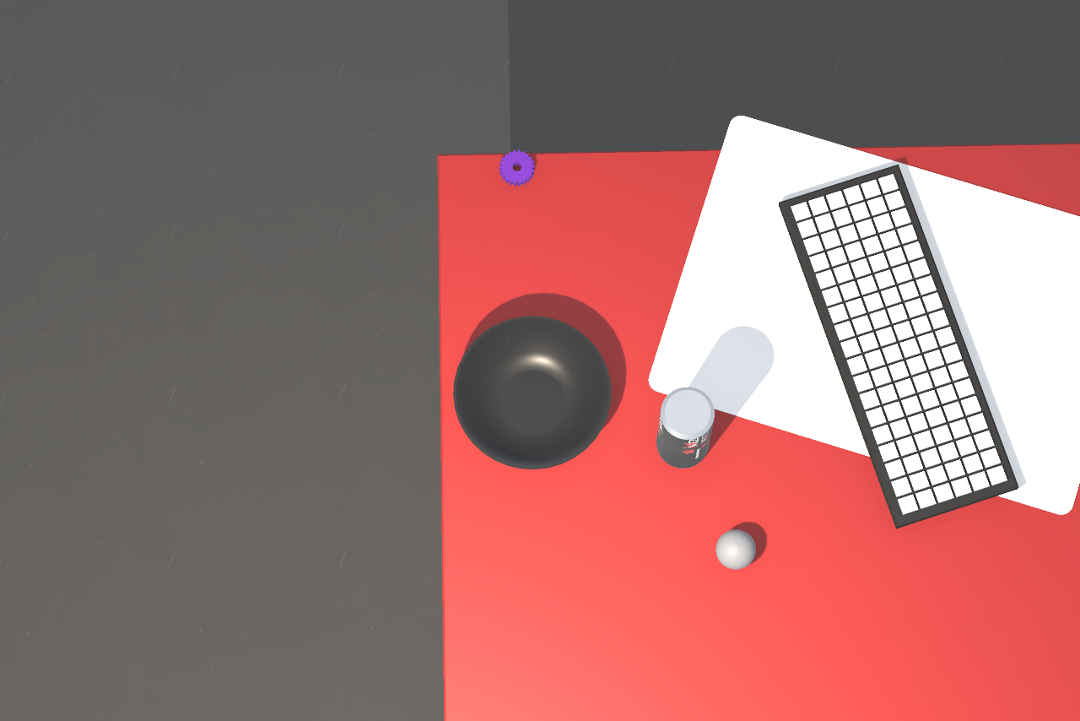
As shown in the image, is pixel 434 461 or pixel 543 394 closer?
pixel 543 394

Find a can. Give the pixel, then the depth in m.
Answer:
(685, 427), 3.476 m

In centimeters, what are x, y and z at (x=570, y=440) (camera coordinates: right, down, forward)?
(3.1, 8.0, 359.4)

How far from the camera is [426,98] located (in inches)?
170.75

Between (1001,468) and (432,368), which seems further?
(432,368)

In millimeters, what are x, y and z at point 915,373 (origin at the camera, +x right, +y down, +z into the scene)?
(379, 13, 3610)

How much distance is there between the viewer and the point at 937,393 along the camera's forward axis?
3.61m

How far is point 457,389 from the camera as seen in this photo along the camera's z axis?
3.58 m

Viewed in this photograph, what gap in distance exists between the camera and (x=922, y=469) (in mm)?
3587

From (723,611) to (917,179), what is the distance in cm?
49.6

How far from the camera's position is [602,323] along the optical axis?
11.948 feet

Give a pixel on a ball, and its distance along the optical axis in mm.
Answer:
[736, 549], 3542 mm

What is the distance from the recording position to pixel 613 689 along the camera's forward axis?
354.7 cm

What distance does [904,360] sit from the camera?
142.37 inches

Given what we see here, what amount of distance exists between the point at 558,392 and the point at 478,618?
0.805 feet

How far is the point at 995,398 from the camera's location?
362.0cm

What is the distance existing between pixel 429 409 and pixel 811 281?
0.74m

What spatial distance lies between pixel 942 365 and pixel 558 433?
1.299 feet

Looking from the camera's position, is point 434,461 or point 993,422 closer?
point 993,422
